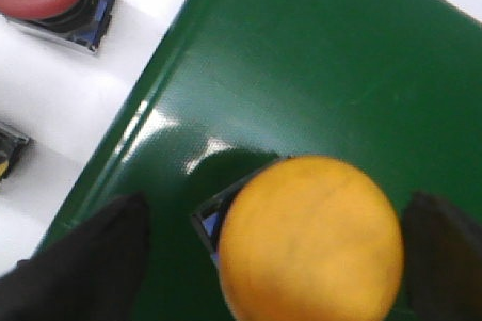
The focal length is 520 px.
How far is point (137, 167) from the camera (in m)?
0.169
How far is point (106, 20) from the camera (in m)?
0.222
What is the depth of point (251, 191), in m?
0.112
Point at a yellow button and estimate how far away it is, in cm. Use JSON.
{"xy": [311, 243], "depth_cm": 10.6}
